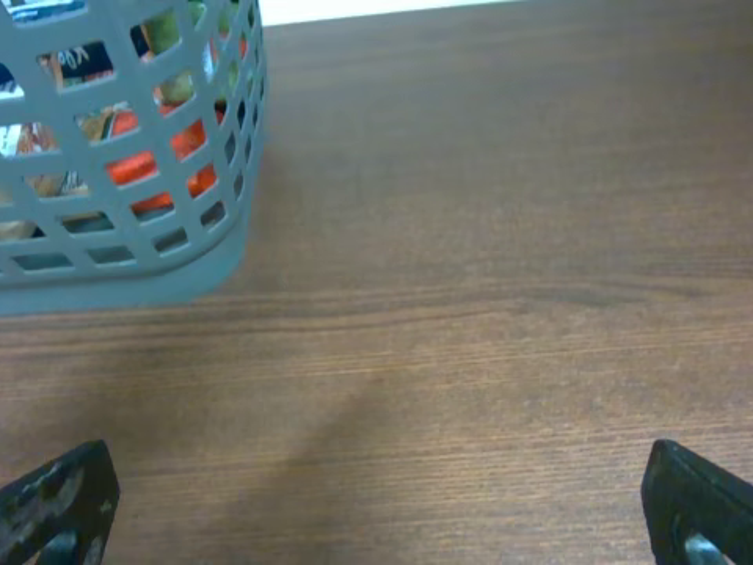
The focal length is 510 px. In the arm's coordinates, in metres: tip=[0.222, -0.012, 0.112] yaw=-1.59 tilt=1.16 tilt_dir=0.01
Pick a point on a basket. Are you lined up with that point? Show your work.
Basket: at (72, 171)
Going straight down, the gripper lands: below the image
Gap right in the image ≈ -0.131 m
Gap up in the image ≈ 0.134 m
Image right, in the arm's axes = (cos(yaw), sin(yaw)) = (cos(-1.59), sin(-1.59)) = (-0.019, -1.000)
Image up, in the arm's axes = (-sin(yaw), cos(yaw)) = (1.000, -0.019)
Move = gap right · image right + gap up · image up = -0.131 · (-0.019, -1.000) + 0.134 · (1.000, -0.019) = (0.136, 0.128) m
New position = tip + move = (0.222, -0.012) + (0.136, 0.128) = (0.358, 0.116) m
Length of the move = √(0.136² + 0.128²) = 0.187 m
Lined up (within 0.02 m)? 0.187 ≥ 0.02, so no
